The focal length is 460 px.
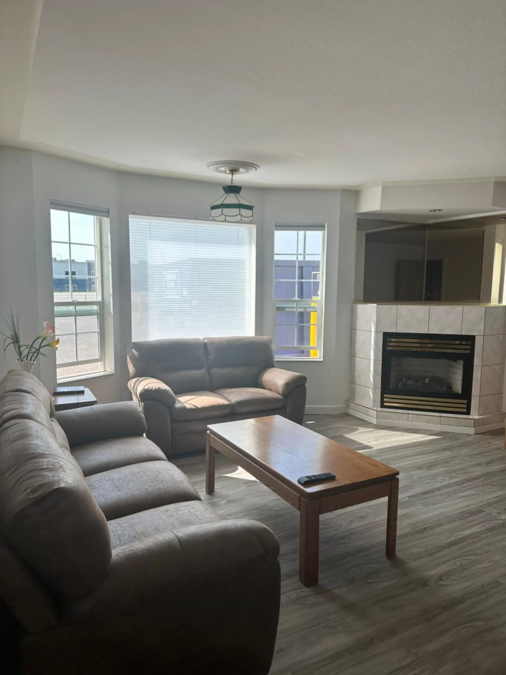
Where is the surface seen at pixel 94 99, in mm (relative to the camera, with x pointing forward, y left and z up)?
(2650, 903, 1359)

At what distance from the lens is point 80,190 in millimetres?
4168

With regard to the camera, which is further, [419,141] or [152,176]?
[152,176]

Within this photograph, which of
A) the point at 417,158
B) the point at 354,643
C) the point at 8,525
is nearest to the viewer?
the point at 8,525

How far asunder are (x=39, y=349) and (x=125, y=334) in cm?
107

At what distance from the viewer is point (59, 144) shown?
3.57 metres

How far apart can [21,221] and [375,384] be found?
148 inches

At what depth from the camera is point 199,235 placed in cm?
505

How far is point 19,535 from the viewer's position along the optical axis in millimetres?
1277

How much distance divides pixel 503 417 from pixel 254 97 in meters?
4.11

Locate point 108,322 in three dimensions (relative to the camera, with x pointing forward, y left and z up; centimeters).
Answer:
(460, 144, 14)

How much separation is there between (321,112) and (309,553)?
2.46m

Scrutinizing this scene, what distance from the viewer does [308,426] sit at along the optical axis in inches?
192

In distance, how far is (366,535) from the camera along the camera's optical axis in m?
2.73

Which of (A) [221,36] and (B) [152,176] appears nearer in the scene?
(A) [221,36]

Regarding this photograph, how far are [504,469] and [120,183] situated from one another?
4281 mm

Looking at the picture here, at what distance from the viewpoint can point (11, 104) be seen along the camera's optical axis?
9.00 feet

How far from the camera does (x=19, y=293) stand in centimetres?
378

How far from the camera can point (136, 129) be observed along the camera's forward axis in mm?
3166

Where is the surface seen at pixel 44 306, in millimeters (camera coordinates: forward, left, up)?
(3967, 1780, 264)

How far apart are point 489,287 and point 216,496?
3891 mm

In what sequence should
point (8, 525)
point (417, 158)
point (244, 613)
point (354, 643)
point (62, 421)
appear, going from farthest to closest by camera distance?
point (417, 158) > point (62, 421) > point (354, 643) > point (244, 613) > point (8, 525)

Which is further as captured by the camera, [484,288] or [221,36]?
[484,288]
